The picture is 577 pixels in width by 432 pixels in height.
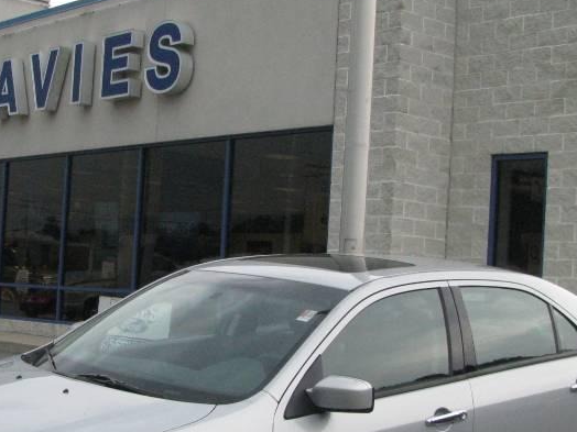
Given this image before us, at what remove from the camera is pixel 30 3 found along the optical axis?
23588 millimetres

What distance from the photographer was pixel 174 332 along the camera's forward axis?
478 cm

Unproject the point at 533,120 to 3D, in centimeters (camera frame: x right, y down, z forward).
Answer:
(279, -109, 1208)

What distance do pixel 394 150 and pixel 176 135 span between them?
4.02m

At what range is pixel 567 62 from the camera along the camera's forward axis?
11.9 metres

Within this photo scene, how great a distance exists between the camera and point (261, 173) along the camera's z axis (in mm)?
13883

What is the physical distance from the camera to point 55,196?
1727 centimetres

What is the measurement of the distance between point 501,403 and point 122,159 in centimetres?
1187

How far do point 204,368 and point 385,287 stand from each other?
3.15ft

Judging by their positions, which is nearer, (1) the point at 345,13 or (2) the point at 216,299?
(2) the point at 216,299

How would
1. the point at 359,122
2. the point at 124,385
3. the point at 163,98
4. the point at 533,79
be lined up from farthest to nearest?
1. the point at 163,98
2. the point at 533,79
3. the point at 359,122
4. the point at 124,385

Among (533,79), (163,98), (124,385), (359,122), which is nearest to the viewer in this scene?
(124,385)

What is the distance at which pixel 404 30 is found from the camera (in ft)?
40.5

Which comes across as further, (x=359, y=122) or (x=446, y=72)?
(x=446, y=72)

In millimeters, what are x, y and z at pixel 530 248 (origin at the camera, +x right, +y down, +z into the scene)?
(2793, 388, 12137)

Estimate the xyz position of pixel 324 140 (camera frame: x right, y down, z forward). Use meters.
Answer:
(0.45, -0.95, 13.20)

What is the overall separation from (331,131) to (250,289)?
8.29 m

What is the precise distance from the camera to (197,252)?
14556 mm

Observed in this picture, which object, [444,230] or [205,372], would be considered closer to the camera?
[205,372]

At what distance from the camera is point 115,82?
15.7 meters

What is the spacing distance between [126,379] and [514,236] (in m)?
8.59

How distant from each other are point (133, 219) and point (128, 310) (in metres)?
10.6

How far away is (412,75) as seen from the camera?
40.7 feet
